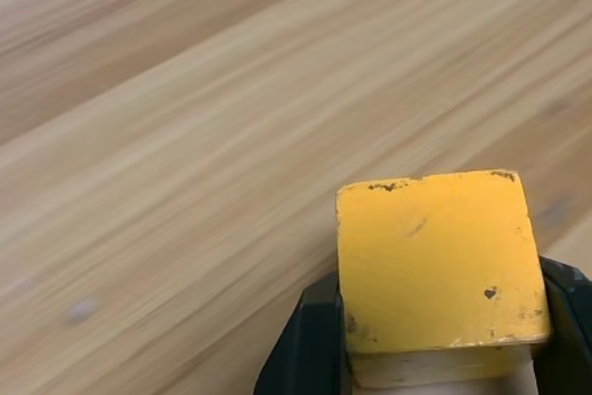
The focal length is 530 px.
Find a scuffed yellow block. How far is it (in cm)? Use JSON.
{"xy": [440, 265], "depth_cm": 10.8}
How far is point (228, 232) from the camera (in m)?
0.166
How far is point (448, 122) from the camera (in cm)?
19.4
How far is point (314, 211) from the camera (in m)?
0.172
